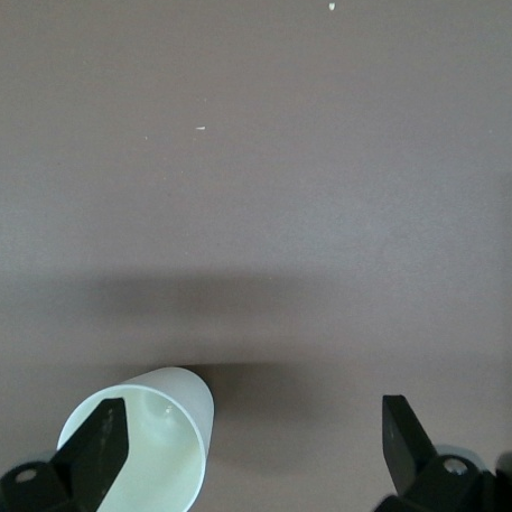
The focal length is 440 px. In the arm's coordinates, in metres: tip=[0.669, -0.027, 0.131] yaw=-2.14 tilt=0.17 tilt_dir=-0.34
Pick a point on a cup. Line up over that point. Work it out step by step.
Cup: at (149, 475)
Where the gripper would land: (272, 342)
Error right in the picture ≈ -0.074 m
Error up in the picture ≈ -0.074 m
Picture right, in the arm's axes = (cos(yaw), sin(yaw)) = (cos(-2.14), sin(-2.14)) = (-0.539, -0.842)
Picture up, in the arm's axes = (-sin(yaw), cos(yaw)) = (0.842, -0.539)
Move = error right × picture right + error up × picture up = -0.074 × (-0.539, -0.842) + (-0.074) × (0.842, -0.539) = (-0.022, 0.102) m
Target = tip + move = (0.669, -0.027) + (-0.022, 0.102) = (0.647, 0.075) m
Distance to move = √((-0.022)² + 0.102²) = 0.104 m
Lined up before moving (within 0.02 m)? 0.104 ≥ 0.02, so no
